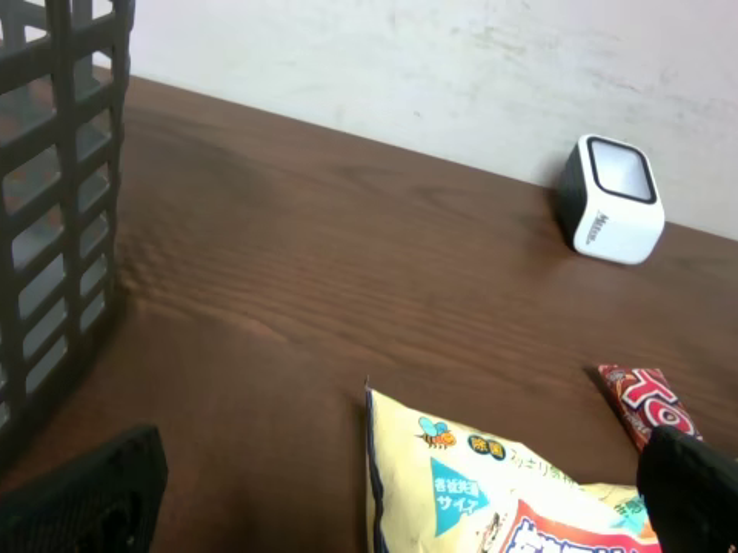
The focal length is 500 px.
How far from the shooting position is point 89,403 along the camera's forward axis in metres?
0.253

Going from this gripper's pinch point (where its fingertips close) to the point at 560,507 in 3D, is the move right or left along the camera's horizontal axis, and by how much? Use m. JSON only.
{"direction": "right", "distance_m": 0.079}

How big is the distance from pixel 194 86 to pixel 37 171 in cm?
44.6

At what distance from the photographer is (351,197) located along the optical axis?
47.5 centimetres

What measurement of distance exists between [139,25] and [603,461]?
59.6 centimetres

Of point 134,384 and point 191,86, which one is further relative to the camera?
point 191,86

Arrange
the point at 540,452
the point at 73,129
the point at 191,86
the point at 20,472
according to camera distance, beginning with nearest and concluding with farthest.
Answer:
the point at 73,129 → the point at 20,472 → the point at 540,452 → the point at 191,86

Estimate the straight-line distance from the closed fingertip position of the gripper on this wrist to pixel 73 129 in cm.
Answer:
15.2

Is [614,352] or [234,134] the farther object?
[234,134]

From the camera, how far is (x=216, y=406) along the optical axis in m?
0.268

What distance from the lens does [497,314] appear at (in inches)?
15.29

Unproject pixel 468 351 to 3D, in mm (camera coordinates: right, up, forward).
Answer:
(70, -53, 349)

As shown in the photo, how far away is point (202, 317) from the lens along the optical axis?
315 mm

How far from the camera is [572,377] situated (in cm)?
35.3

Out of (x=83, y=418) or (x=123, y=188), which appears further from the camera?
(x=123, y=188)

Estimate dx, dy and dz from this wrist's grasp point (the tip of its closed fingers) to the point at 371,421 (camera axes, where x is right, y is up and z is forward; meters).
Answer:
(-0.004, -0.031, 0.128)

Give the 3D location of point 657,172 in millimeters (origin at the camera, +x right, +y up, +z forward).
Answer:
(352, 127, 586)

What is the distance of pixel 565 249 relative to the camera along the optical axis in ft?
1.627

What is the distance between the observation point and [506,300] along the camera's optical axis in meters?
0.406

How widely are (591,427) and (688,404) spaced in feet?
0.335

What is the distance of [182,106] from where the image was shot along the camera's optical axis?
537 millimetres

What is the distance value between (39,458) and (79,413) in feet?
0.085

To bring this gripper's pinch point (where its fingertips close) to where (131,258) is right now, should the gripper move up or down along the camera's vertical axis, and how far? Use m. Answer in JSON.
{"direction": "up", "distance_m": 0.046}

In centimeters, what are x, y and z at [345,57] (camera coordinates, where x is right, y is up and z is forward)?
(-2.5, 23.7, 54.1)

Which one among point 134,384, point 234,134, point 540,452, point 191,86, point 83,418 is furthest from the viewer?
point 191,86

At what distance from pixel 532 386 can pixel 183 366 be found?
0.732 feet

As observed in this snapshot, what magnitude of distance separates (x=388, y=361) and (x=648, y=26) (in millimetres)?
452
